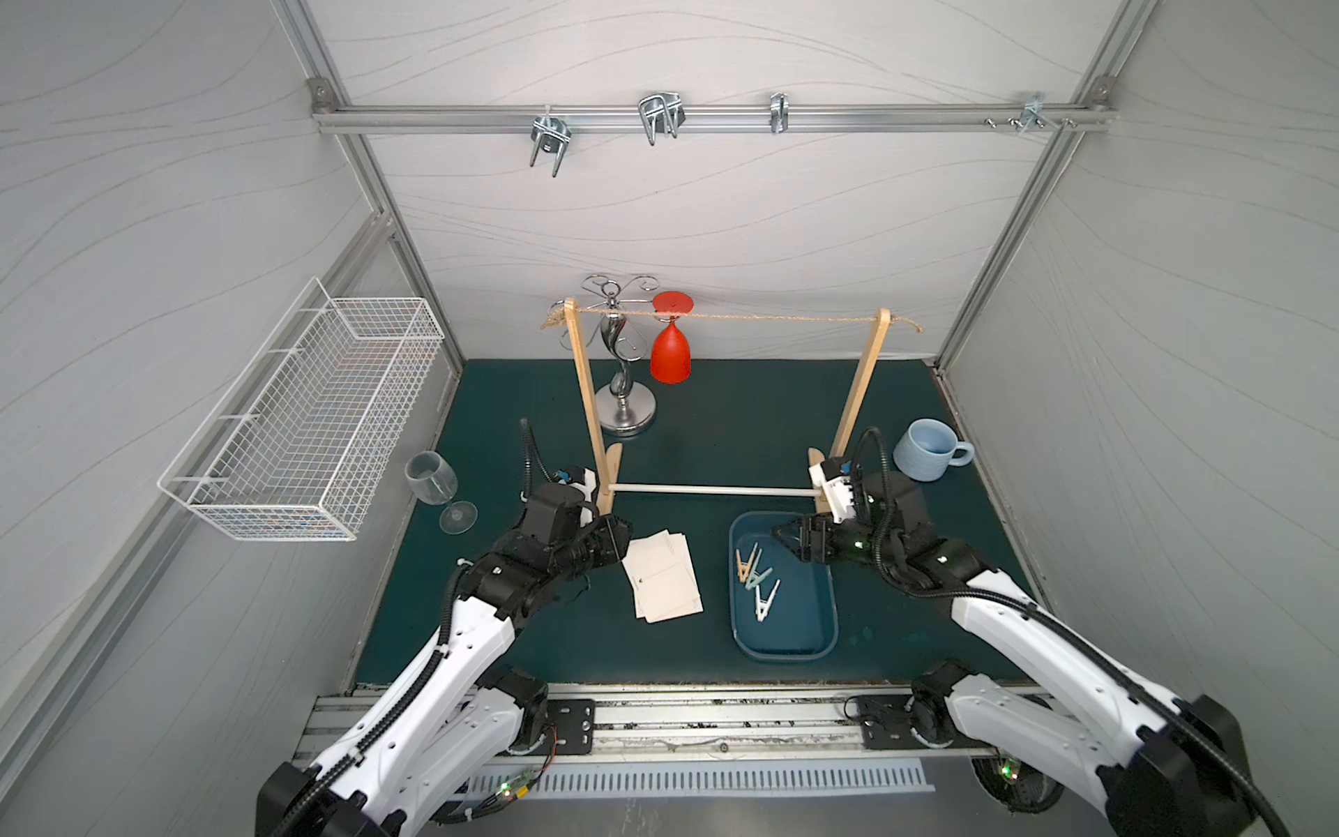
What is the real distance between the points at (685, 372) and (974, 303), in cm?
66.3
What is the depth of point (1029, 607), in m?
0.506
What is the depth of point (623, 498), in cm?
100.6
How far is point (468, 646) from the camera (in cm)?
49.2
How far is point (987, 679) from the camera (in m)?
0.639
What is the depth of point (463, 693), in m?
0.493
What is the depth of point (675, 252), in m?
1.029
